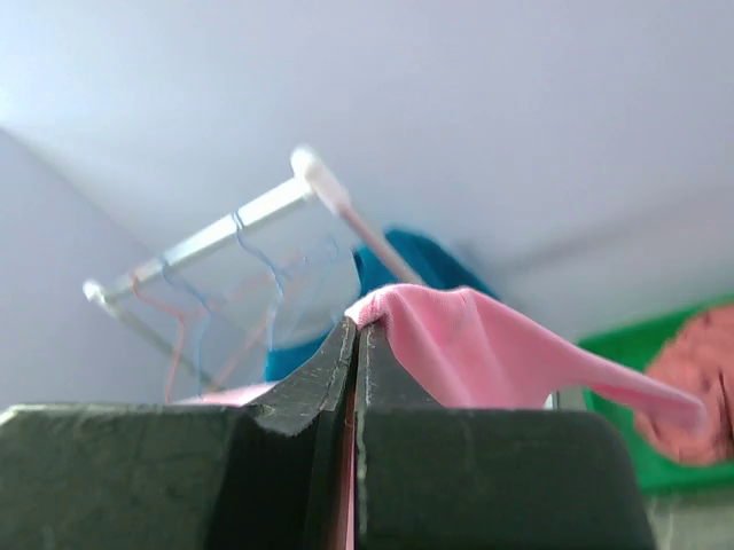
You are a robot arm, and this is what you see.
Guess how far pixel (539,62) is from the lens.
about 534 mm
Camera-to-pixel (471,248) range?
about 753 mm
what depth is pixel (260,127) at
about 692 mm
